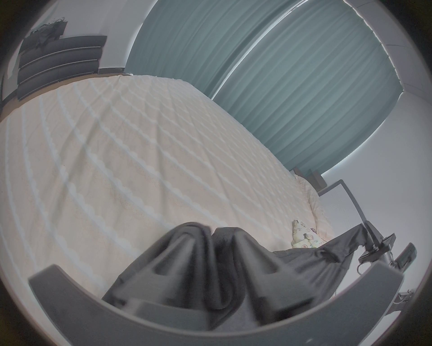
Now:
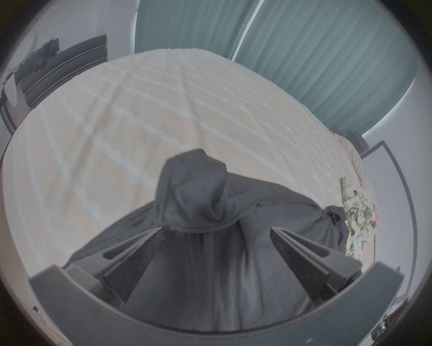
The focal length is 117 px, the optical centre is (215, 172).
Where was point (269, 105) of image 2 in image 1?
[233, 156]
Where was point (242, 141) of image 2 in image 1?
[200, 200]
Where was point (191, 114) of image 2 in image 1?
[158, 171]
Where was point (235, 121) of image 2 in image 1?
[196, 179]
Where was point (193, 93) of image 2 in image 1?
[164, 145]
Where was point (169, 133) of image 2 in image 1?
[136, 192]
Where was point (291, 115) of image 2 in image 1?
[252, 164]
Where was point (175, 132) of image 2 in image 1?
[141, 192]
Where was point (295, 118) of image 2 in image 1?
[255, 166]
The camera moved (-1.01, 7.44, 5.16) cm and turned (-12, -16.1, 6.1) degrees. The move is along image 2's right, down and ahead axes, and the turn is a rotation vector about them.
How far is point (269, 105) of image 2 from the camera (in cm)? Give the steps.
In image 1: (233, 156)
Lens distortion: too large to triangulate
Estimated depth ≈ 40.6 cm
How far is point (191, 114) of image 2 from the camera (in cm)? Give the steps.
In image 1: (158, 171)
Lens distortion: too large to triangulate
Estimated depth ≈ 22.9 cm
